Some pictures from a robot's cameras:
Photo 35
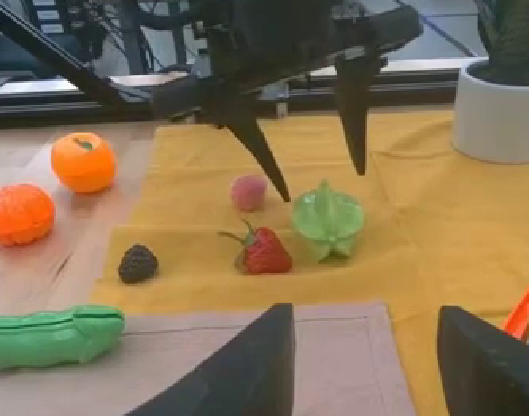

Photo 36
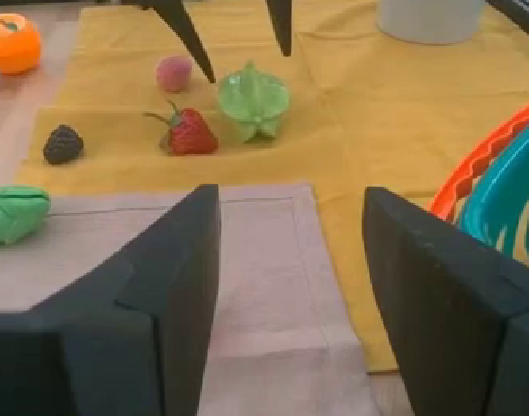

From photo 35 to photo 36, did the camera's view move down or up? down
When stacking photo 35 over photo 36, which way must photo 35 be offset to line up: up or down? up
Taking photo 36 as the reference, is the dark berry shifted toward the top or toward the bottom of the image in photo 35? toward the bottom
